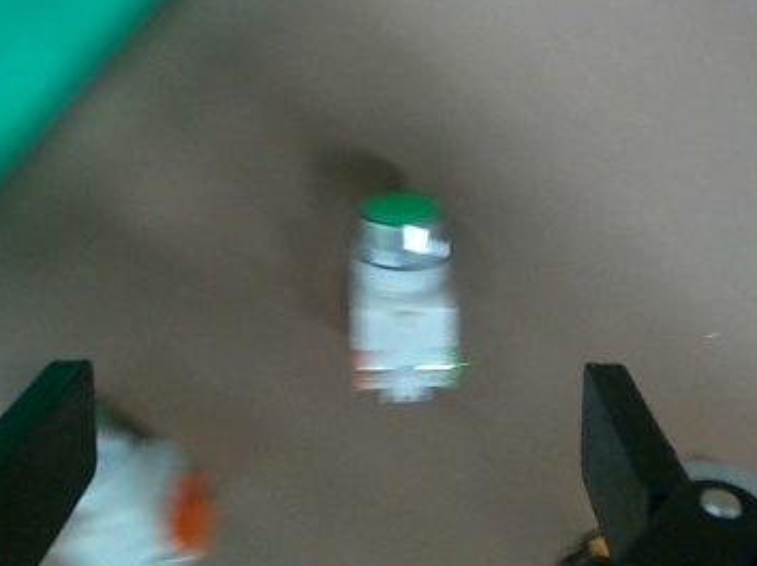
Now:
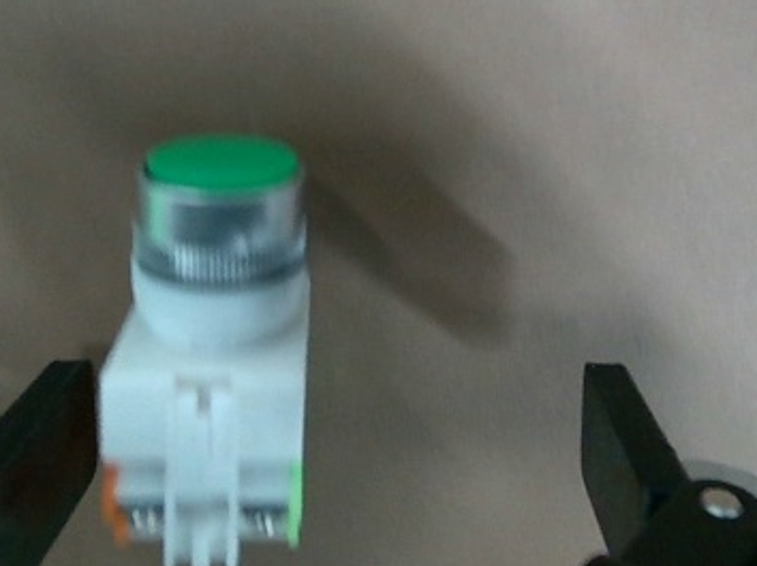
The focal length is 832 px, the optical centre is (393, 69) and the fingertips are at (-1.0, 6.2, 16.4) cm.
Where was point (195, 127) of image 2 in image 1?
[383, 172]
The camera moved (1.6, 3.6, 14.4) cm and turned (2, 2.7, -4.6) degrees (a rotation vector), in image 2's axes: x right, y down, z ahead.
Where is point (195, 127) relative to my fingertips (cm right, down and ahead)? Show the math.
Same point in image 1: (383, 172)
Lens distortion: small
Without the rotation = (383, 172) rotated by (-2, -2.7, 4.6) degrees = (334, 199)
Parallax in x = 334 - 195 = 139 px
Pixels from centre = 334 - 393 = -59 px
Depth = (focal length × move right - pixels from centre × move ahead) / parallax = (832 × 1.6 - (-59) × 14.4) / 139 = (1331.2 - (-849.6)) / 139 = 2180.8 / 139 = 15.7 cm
Right of the camera = (x - centre x) × depth / focal length = (195 - 393) × 15.7 / 832 = -3.7 cm
Down from the camera = (y - centre y) × depth / focal length = (127 - 69) × 15.7 / 832 = 1.1 cm
From the fingertips = (right, down, depth) - fingertips = (-3.7, 1.1, 15.7) - (-1.0, 6.2, 16.4) = (-2.7, -5.1, -0.7) cm
If I closed now, would that point be between the fingertips? no
